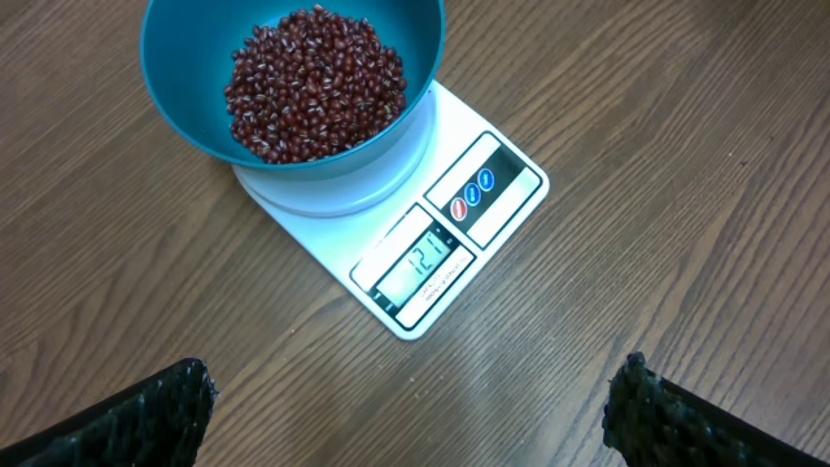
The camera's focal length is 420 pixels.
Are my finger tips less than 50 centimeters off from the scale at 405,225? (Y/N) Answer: Y
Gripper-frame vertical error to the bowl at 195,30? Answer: up: 7.2 centimeters
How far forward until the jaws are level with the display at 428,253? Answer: about 17.5 centimeters
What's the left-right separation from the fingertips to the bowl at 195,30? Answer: left: 13.8 centimeters
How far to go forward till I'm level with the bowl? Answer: about 21.8 centimeters
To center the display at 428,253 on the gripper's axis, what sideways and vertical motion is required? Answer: right: 0.8 centimeters, down: 6.2 centimeters
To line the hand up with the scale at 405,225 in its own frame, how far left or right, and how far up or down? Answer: left: 0.8 centimeters, down: 4.6 centimeters
